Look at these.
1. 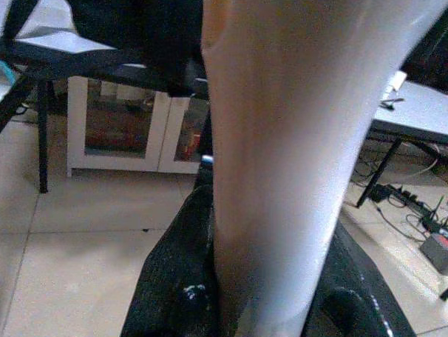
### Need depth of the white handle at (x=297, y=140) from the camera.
5.3 cm or so.

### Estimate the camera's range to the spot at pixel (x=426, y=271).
Looks like 125.0 cm.

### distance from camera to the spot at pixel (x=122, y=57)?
I'd say 32.6 cm.

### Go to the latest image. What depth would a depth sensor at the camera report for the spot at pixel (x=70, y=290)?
Maybe 77.8 cm.

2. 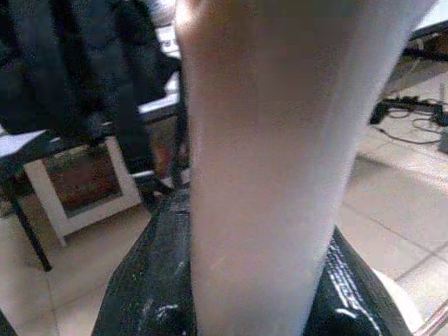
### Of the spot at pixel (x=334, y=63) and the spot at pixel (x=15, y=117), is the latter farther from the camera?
Yes.

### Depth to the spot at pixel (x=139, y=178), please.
Depth: 50.4 cm.

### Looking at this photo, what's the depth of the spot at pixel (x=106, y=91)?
The camera is 42.8 cm from the spot at pixel (x=106, y=91).

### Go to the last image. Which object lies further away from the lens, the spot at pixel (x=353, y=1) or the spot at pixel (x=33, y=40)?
The more distant is the spot at pixel (x=33, y=40).

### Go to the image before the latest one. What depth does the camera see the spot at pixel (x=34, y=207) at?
95.5 cm or so.

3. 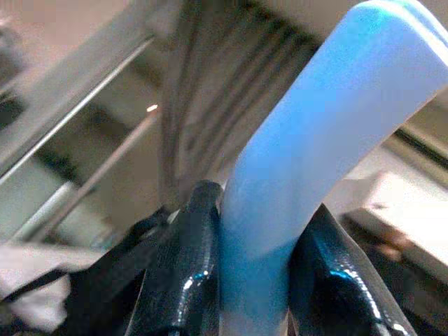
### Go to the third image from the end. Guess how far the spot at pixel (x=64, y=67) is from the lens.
Estimated at 30.3 cm.

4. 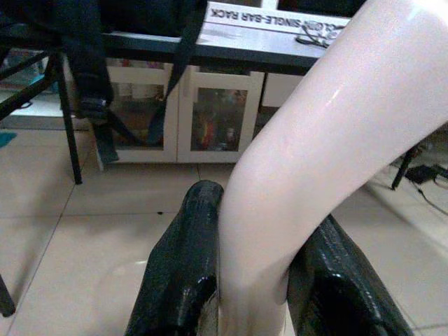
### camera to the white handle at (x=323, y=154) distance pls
I'd say 5.8 cm.

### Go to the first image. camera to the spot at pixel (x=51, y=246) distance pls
Roughly 86.1 cm from the viewpoint.

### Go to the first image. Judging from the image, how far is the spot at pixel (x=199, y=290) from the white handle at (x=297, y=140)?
The distance is about 3.3 cm.

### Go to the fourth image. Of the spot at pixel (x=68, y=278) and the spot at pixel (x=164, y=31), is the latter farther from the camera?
No.

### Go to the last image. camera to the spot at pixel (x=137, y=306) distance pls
5.6 cm, roughly.

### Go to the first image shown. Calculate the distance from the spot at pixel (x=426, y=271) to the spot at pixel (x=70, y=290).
About 137.1 cm, straight-line.

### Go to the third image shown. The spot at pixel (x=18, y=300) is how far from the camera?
47.8 cm or so.

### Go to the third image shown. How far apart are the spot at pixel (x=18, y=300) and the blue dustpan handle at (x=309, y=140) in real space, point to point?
Approximately 60.4 cm.

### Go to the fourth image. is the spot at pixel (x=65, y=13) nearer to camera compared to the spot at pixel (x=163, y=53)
Yes.

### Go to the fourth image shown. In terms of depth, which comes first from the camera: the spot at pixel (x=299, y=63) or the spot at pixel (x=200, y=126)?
The nearer one is the spot at pixel (x=299, y=63).

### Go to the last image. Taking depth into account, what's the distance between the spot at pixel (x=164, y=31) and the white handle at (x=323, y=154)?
Close to 41.7 cm.

